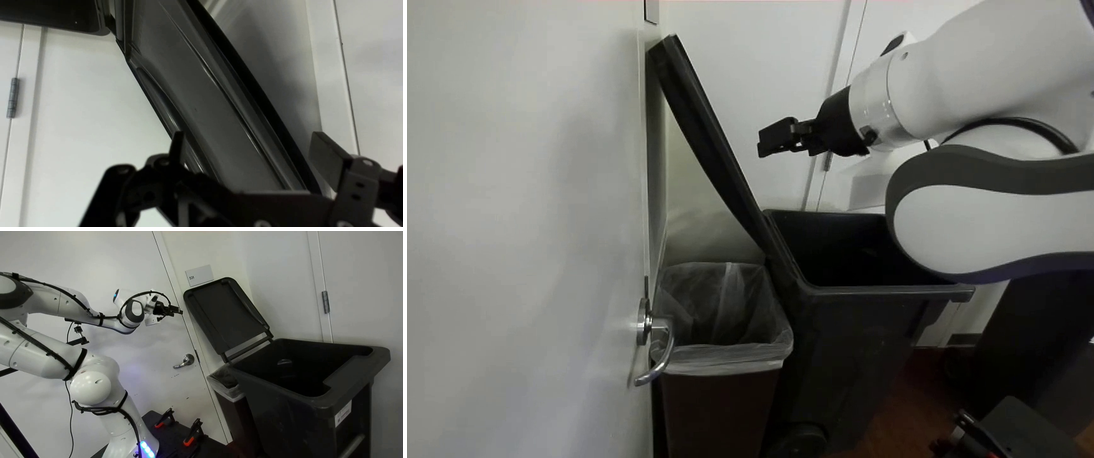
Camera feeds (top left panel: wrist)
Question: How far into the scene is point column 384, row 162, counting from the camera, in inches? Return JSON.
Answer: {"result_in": 11.7}

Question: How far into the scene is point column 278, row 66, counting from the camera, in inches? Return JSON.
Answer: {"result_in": 19.5}

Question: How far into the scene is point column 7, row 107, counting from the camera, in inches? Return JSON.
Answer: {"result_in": 27.0}

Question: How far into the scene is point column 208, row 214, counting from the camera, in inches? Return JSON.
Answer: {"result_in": 3.2}

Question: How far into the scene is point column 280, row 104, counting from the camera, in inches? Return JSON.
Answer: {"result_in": 19.3}

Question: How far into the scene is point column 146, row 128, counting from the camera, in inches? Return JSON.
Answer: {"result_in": 32.2}

